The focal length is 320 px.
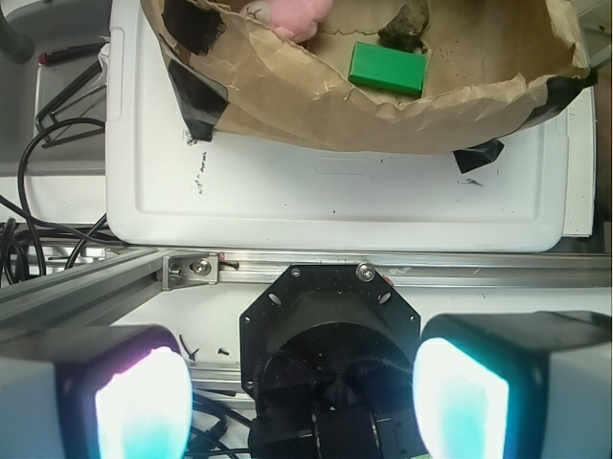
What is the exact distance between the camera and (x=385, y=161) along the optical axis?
26.9cm

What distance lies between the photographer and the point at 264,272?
276 mm

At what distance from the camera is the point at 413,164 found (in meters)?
0.27

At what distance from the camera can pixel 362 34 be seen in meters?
0.26

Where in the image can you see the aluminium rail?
(383,271)
